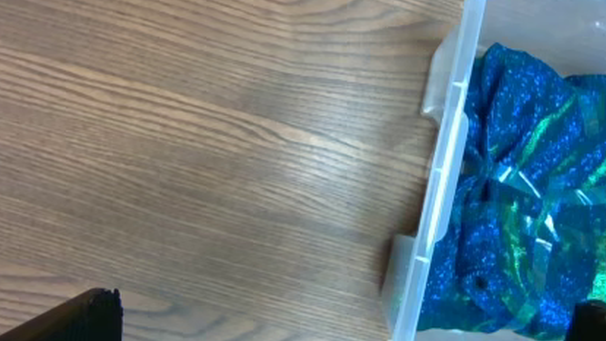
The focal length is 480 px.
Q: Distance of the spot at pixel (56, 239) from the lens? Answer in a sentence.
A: Seen from the camera, the spot at pixel (56, 239) lies at a depth of 39 centimetres.
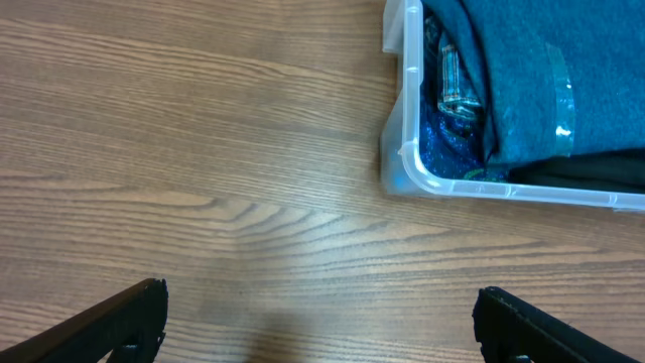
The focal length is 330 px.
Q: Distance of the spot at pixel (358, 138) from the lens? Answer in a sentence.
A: Seen from the camera, the spot at pixel (358, 138) lies at a depth of 36 centimetres.
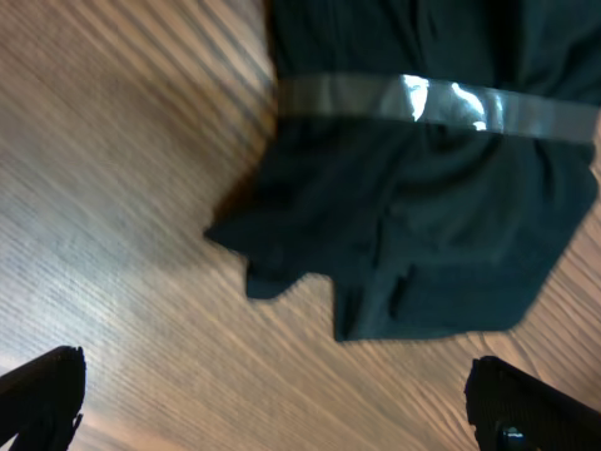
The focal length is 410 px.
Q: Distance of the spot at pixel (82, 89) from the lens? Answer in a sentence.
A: Seen from the camera, the spot at pixel (82, 89) lies at a depth of 14 centimetres.
